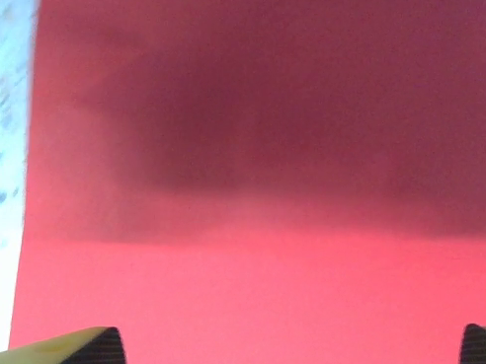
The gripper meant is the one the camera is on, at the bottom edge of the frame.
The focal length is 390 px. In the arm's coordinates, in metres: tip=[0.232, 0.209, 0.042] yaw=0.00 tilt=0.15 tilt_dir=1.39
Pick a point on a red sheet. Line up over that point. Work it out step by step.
Red sheet: pixel (304, 169)
Spot straight below the gripper: (289, 275)
Error right in the image: about 0.004 m
Error up in the image: about 0.036 m
Image right, in the arm's axes = (cos(yaw), sin(yaw)) = (cos(0.00), sin(0.00)) = (1.000, 0.000)
Image up, in the arm's axes = (-sin(yaw), cos(yaw)) = (0.000, 1.000)
Move = error right * image right + error up * image up = 0.004 * (1.000, 0.000) + 0.036 * (0.000, 1.000) = (0.004, 0.036) m
Goal = tip + move = (0.232, 0.209) + (0.004, 0.036) = (0.236, 0.245) m
Distance to move = sqrt(0.004^2 + 0.036^2) = 0.036 m
Lined up before the move (within 0.02 m)? 0.036 >= 0.02, so no
